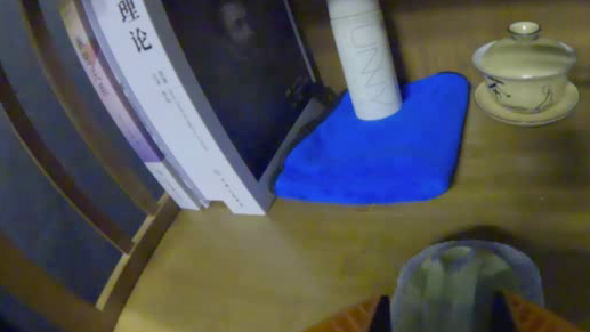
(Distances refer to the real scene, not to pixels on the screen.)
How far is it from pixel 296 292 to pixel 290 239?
4.9 centimetres

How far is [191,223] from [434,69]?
0.276 metres

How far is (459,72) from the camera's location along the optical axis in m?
0.307

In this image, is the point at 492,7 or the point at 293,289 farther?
the point at 492,7

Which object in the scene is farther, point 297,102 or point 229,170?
point 297,102

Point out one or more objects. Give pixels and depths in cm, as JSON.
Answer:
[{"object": "white pump bottle", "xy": [363, 33], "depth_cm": 27.1}, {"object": "blue cloth", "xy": [382, 148], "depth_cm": 26.2}, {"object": "saucer", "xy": [528, 119], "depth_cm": 22.9}]

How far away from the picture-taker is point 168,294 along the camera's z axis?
0.853 feet

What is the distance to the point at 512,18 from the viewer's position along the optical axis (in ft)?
0.807

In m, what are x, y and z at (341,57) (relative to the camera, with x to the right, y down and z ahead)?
(0.035, -0.103, 0.295)

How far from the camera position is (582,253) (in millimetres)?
148

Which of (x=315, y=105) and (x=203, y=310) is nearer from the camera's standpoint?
(x=203, y=310)

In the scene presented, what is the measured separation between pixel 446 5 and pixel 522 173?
0.177 meters

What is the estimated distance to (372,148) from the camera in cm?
26.7

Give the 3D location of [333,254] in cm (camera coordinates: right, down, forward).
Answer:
(2.2, 6.4, 22.9)

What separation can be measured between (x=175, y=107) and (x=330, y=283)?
0.160 meters

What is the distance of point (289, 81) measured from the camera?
331 mm

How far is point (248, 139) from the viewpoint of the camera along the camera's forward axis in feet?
0.907

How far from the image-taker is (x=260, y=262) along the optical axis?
0.817ft
